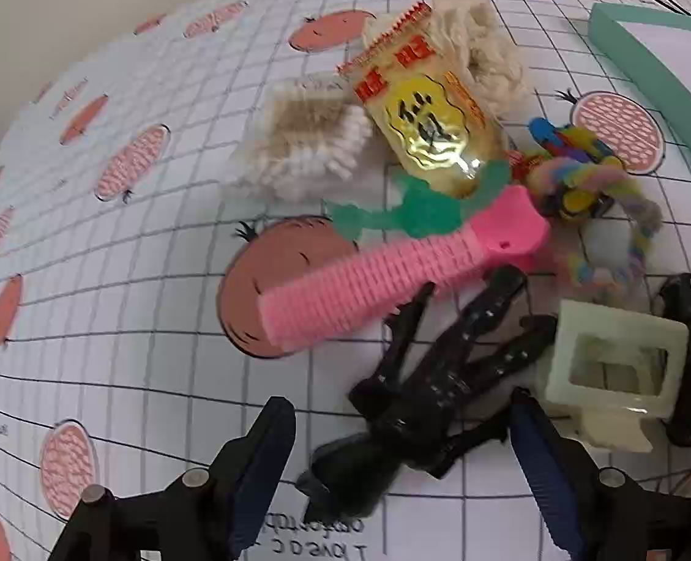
the surface at <457, 535> depth estimate	112 mm.
the surface at <202, 200> camera range	206 mm.
the surface at <315, 267> z-depth	170 mm.
camera distance difference the surface at <108, 112> vs the surface at <672, 63>	129 mm.
